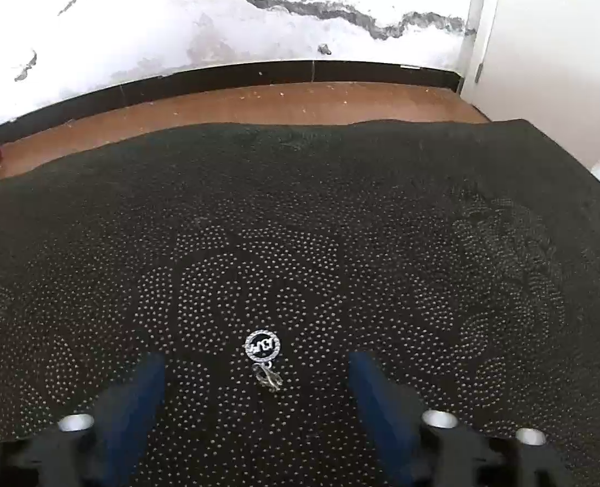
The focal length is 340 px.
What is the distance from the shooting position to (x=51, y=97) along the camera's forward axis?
98.8 cm

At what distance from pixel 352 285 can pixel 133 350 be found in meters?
0.10

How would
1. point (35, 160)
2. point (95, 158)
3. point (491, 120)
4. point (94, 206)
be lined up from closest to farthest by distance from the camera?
point (94, 206), point (95, 158), point (35, 160), point (491, 120)

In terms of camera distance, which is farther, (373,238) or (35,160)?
(35,160)

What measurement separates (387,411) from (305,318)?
0.06 m

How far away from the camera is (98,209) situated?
0.536ft

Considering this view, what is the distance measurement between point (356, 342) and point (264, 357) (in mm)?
37

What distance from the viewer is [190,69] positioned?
1.15 m

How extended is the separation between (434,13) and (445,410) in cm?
168.5

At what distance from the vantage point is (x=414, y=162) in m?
0.21

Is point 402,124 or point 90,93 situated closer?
point 402,124

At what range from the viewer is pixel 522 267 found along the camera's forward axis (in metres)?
0.16

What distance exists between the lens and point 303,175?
193 millimetres

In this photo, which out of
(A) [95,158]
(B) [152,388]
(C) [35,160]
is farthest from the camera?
(C) [35,160]

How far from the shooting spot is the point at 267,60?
122.5cm

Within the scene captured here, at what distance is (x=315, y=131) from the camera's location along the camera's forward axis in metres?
0.23

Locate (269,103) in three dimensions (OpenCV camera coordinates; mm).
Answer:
(-104, -529, 1192)

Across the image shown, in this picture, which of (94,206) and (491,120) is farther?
(491,120)

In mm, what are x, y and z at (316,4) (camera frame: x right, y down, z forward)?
(100, -951, 1095)

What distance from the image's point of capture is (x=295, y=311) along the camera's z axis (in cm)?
13.5

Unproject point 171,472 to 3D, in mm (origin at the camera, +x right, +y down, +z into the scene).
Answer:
(-41, 77, 88)

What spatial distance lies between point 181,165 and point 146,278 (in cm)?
8.4

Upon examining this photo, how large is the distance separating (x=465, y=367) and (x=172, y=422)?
118mm
